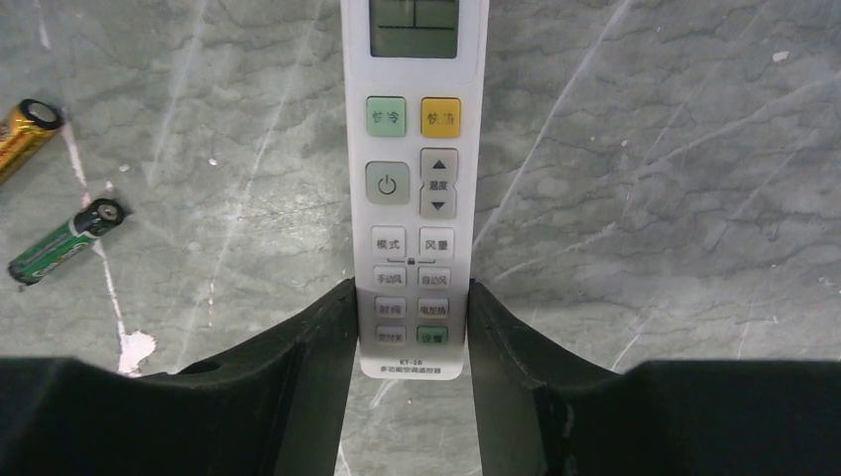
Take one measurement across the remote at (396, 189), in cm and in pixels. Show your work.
Real span ≈ 3.4 cm
Endpoints: (350, 189), (475, 189)
Apparent span = 475 − 350 = 125 px
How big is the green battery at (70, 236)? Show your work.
Real span ≈ 4.4 cm
Endpoints: (13, 278), (119, 203)
Apparent span = √((119 − 13)² + (278 − 203)²) = 130 px
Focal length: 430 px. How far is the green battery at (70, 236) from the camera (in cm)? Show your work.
Depth = focal length × real span / apparent span = 430 × 4.4 / 130 = 14.6 cm
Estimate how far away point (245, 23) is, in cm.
11.9
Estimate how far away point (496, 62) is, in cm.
12.4
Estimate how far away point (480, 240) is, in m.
0.15
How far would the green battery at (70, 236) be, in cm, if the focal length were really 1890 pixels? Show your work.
Depth = focal length × real span / apparent span = 1890 × 4.4 / 130 = 64.0 cm
